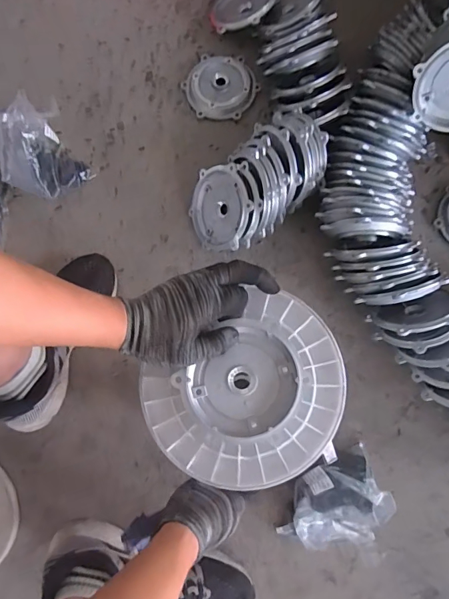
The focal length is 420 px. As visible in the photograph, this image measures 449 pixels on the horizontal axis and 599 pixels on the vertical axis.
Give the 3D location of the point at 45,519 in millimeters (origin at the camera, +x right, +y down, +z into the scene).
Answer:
(-277, 340, 627)

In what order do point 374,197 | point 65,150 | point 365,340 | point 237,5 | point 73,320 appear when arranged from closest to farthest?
point 73,320
point 374,197
point 365,340
point 65,150
point 237,5

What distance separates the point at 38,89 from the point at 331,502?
2.961ft

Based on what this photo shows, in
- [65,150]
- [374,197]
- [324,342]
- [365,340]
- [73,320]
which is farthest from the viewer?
[65,150]

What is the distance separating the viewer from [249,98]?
2.597ft

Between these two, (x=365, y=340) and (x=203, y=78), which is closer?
(x=365, y=340)

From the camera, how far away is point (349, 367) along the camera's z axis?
26.87 inches

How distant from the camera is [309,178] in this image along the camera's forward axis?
2.119 ft

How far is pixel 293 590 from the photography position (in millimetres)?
602

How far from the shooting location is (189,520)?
442mm

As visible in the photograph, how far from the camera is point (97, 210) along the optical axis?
758 mm

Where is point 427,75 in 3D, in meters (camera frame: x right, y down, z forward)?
(0.280, -0.307, 0.606)

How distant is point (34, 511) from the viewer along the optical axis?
24.85 inches

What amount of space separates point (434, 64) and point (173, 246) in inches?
17.94

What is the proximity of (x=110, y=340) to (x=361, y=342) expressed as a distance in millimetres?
445

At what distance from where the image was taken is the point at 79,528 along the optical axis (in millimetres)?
588

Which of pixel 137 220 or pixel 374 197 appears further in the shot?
pixel 137 220

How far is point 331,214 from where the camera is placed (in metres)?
0.642

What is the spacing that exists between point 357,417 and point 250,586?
0.294m

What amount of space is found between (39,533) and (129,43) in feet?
2.917

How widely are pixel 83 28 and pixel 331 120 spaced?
536mm

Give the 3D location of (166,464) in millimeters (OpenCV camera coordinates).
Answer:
(-91, 259, 642)

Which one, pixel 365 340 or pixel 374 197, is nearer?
pixel 374 197
